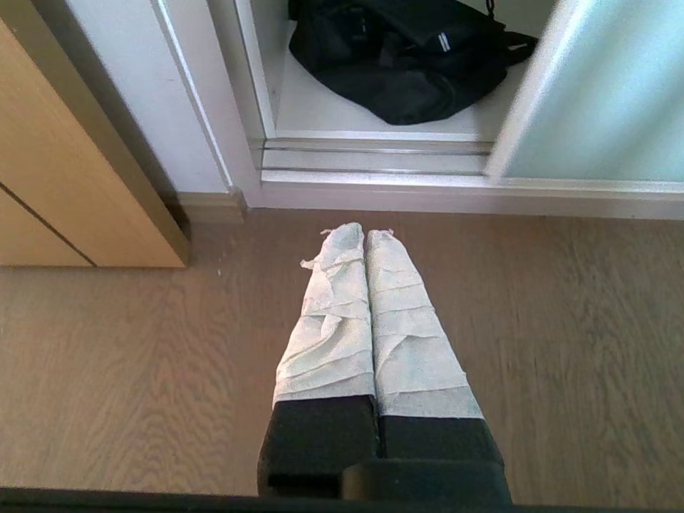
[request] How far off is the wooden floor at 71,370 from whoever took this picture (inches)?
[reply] Somewhere near 28.0 inches.
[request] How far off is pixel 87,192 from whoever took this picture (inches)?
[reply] Somewhere near 21.2 inches.
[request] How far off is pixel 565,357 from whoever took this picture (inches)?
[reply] Somewhere near 28.2 inches.
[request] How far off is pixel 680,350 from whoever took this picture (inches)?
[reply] Somewhere near 28.5 inches.
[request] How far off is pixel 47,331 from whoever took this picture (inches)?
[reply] Somewhere near 29.0 inches.
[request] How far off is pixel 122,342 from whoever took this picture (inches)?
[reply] Somewhere near 28.7 inches.
